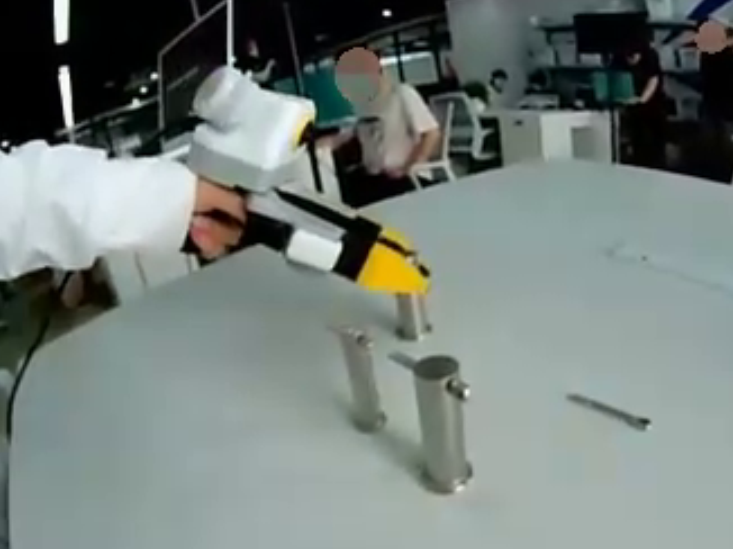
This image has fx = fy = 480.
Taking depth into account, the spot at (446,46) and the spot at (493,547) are 5.963 metres apart.
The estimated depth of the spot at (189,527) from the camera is 0.205 metres.
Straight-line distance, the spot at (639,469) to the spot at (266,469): 0.197 metres.
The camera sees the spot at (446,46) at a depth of 5.290 metres.
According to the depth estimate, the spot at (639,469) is 0.192 metres from the camera.
